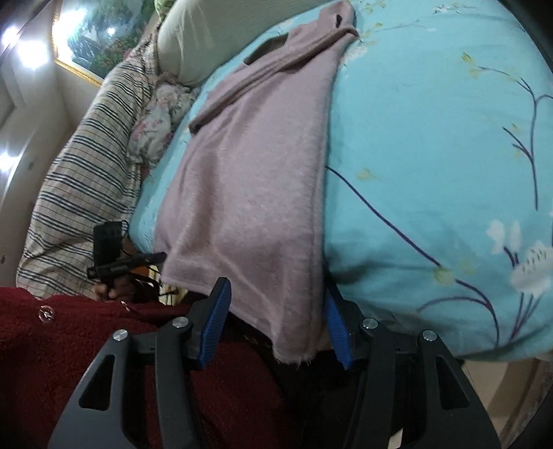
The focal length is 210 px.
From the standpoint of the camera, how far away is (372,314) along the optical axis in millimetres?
105

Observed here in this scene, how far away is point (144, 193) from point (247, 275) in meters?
0.73

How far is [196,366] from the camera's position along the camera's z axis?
62mm

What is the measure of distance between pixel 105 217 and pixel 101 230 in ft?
1.58

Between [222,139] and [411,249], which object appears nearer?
[411,249]

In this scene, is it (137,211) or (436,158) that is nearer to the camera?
(436,158)

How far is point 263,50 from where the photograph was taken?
0.37m

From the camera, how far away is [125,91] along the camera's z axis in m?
0.62

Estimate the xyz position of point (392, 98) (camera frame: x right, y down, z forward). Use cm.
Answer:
(9.4, -10.2, 12.6)

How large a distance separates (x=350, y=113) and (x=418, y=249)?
12.5 centimetres

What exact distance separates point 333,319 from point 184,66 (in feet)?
3.33

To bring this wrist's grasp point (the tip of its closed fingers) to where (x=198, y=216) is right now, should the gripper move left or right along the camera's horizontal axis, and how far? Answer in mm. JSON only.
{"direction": "left", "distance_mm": 84}

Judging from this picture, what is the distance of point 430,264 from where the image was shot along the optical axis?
7.9 cm

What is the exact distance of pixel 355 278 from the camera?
0.11m

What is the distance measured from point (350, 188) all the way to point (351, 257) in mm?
45

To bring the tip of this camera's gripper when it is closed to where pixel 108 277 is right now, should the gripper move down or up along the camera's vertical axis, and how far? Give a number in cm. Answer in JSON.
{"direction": "down", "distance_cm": 4.2}

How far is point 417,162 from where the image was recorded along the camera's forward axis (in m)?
0.10

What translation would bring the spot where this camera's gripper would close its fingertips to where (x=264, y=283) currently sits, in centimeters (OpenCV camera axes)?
(-0.7, 0.3, 1.7)

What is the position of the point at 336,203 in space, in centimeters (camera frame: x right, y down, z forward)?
(4.0, -1.5, 13.1)

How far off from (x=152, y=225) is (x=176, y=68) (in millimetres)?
742

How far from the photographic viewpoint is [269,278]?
0.469 feet

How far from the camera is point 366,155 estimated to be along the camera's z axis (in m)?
0.13

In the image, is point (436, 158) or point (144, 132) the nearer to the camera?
point (436, 158)

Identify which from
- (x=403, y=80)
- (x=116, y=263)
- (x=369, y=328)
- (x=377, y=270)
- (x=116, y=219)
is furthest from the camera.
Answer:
(x=116, y=219)

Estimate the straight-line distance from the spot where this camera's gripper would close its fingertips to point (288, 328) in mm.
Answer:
28

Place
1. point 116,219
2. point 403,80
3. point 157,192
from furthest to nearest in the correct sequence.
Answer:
point 116,219
point 157,192
point 403,80

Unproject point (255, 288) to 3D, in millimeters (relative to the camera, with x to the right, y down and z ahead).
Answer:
(-13, 44, 150)
